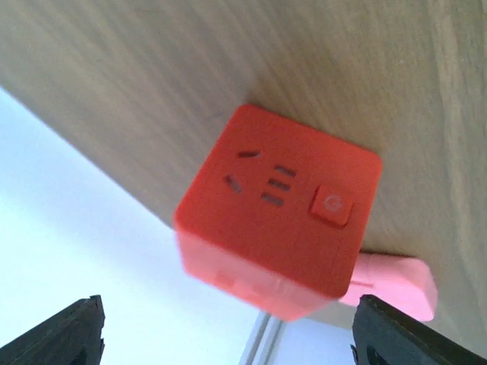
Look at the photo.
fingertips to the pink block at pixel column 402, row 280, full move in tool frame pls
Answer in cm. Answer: right: 9.0, down: 3.6, forward: 5.9
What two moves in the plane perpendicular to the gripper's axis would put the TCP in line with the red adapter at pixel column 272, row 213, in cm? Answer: right: 1.4, up: 2.3
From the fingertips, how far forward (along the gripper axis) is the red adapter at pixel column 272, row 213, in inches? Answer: 0.8
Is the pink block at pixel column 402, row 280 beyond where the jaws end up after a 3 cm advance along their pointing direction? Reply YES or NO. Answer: YES
